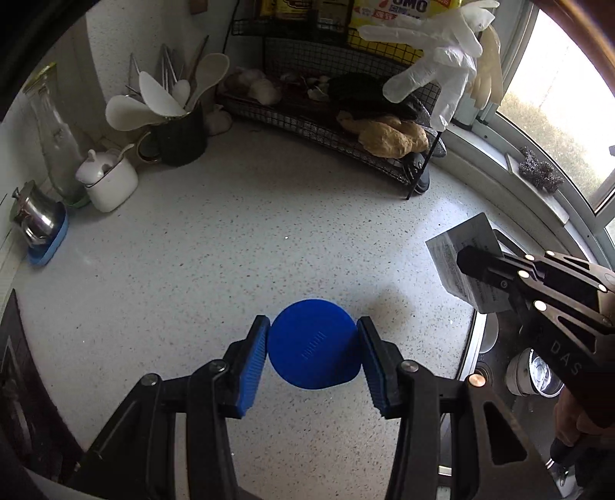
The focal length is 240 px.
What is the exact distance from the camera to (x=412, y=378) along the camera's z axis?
6.4 cm

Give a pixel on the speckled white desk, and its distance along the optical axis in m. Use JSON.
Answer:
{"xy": [238, 246], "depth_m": 0.242}

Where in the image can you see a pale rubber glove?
(434, 73)

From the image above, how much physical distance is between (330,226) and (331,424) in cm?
20.7

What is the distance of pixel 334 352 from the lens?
9.6 centimetres

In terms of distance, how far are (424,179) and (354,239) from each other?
148 millimetres

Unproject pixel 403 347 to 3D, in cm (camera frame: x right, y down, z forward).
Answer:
(9.2, 9.0, 20.8)

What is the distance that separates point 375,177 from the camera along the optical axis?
1.020ft

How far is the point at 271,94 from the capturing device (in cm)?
28.3

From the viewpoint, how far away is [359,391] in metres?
0.18

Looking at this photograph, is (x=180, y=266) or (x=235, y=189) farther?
(x=235, y=189)

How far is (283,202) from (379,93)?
183 mm

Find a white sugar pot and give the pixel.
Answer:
(110, 181)

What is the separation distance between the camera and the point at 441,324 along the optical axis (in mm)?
221

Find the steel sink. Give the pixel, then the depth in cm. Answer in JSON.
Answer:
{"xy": [471, 358], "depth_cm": 20.3}

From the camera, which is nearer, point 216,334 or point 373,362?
point 373,362

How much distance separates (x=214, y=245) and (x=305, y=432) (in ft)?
0.68

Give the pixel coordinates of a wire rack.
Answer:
(331,127)

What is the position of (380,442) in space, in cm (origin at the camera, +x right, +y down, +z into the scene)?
(6.5, 17.5, 16.1)

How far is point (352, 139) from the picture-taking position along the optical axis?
0.28 meters

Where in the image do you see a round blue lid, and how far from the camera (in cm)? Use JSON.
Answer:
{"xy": [312, 343], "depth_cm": 9.8}

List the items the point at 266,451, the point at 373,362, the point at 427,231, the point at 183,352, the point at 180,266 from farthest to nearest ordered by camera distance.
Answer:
the point at 427,231
the point at 180,266
the point at 183,352
the point at 266,451
the point at 373,362

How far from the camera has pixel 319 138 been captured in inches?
11.72
